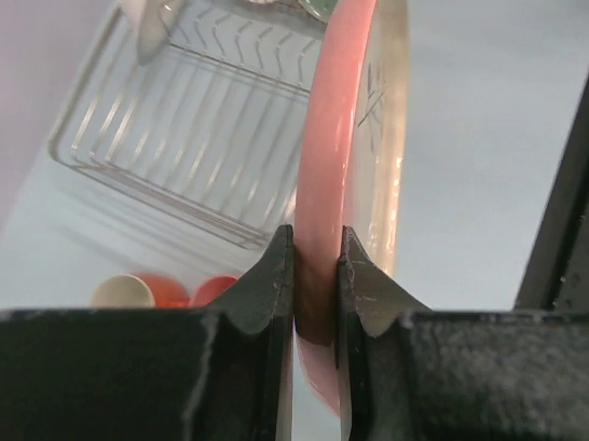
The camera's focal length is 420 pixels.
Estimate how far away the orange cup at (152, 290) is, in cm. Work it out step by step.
Actual size ~ 11.1 cm
Opposite edges: (94, 290), (186, 290)
Apparent size = 186 - 94 = 92 px
Depth = focal length * actual size / apparent size = 420 * 11.1 / 92 = 50.7 cm
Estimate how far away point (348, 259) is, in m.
0.11
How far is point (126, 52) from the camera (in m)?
0.64
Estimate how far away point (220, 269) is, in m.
0.56
